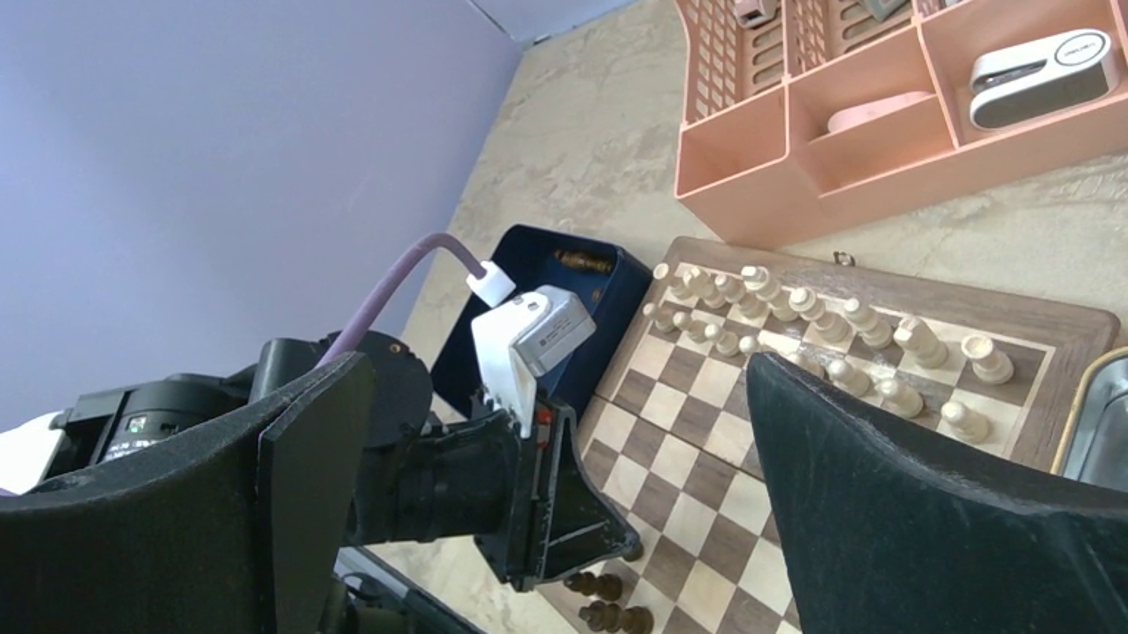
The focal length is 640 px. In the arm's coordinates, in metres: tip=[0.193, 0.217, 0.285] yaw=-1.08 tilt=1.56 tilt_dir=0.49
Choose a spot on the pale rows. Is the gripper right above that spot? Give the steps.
Pale rows: at (833, 328)
Going straight down, the gripper lands at: (951, 589)
Offset right in the image ~ -0.005 m
Offset up in the image ~ 0.137 m
Image right, in the arm's axes = (cos(yaw), sin(yaw)) = (cos(-1.08), sin(-1.08)) = (0.471, -0.882)
Image up, in the arm's axes = (-sin(yaw), cos(yaw)) = (0.882, 0.471)
Move = offset right * image right + offset up * image up = -0.005 * (0.471, -0.882) + 0.137 * (0.882, 0.471) = (0.118, 0.069) m
Target = tip + move = (0.193, 0.217) + (0.118, 0.069) = (0.311, 0.286) m
Distance to move = sqrt(0.118**2 + 0.069**2) = 0.137 m
Lined up (within 0.02 m)? 0.137 >= 0.02, so no
